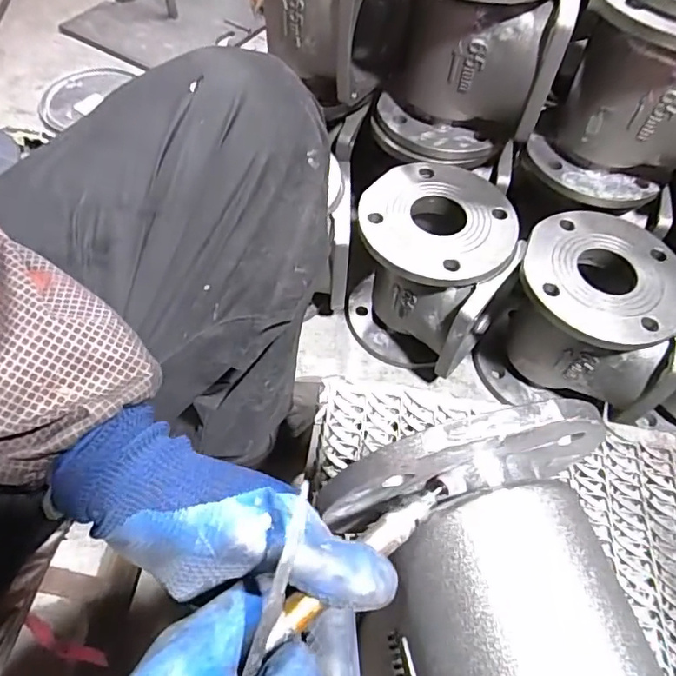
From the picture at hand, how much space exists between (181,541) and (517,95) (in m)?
0.568

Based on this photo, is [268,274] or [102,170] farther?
[268,274]

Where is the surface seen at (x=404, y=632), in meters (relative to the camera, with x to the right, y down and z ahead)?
(0.036, 0.160, 0.291)

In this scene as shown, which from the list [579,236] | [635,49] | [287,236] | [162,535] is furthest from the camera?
[579,236]

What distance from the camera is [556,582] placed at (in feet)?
0.841

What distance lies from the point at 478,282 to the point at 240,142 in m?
0.350

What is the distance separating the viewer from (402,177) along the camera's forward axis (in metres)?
0.641

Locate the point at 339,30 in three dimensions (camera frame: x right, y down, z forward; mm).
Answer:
(1, -336, 585)

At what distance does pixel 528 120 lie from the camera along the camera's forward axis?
604 millimetres

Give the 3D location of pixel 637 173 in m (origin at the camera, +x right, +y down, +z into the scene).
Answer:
(0.349, -0.192, 0.623)

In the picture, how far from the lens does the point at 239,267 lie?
0.321m

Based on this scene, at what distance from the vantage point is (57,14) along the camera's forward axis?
1140 millimetres

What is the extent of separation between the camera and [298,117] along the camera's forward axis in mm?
307

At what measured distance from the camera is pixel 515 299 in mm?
769

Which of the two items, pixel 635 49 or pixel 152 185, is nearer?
pixel 152 185

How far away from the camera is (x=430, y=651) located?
0.876 ft

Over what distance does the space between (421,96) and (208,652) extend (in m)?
0.621

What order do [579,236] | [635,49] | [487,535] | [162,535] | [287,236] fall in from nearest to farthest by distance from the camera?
1. [162,535]
2. [487,535]
3. [287,236]
4. [635,49]
5. [579,236]

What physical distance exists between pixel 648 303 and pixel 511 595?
40.9cm

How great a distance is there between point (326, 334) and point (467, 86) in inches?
13.89

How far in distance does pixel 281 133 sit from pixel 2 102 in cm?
98.8

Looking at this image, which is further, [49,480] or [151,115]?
[151,115]

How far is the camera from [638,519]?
437mm
